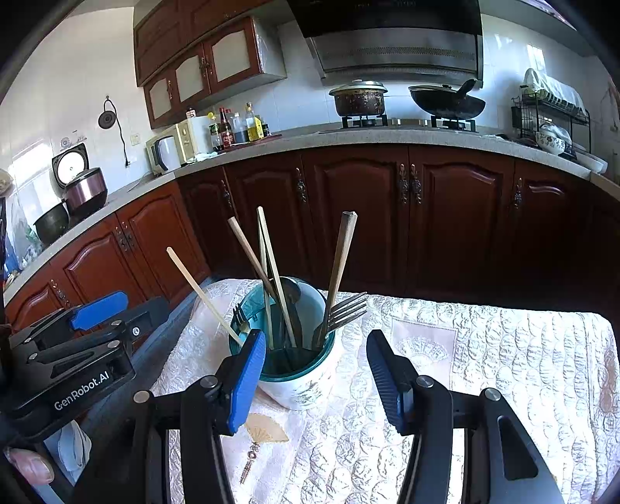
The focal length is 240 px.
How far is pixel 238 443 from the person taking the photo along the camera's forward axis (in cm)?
24.8

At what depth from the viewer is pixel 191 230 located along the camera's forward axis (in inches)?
51.23

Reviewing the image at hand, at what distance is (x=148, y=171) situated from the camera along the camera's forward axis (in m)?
1.38

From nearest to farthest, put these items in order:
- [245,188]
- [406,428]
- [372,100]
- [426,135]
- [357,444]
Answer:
1. [406,428]
2. [357,444]
3. [426,135]
4. [372,100]
5. [245,188]

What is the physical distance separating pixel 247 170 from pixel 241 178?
57 mm

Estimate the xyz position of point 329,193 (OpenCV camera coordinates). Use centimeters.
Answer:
(6.7, -32.1, 89.3)

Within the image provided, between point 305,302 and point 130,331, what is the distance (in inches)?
8.09

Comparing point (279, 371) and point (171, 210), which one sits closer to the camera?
point (279, 371)

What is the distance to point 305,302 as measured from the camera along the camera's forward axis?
287 mm

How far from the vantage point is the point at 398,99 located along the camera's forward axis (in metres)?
0.97

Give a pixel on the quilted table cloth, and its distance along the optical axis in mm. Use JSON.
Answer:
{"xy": [484, 368], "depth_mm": 260}

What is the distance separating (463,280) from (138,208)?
5.174ft

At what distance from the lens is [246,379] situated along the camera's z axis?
86 mm

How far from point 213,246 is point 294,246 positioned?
0.55m

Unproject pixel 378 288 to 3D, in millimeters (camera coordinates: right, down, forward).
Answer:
(304, 59, 1081)

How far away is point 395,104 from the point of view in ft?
3.26

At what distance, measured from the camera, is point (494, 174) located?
58.8 centimetres

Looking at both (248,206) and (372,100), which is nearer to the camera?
(372,100)
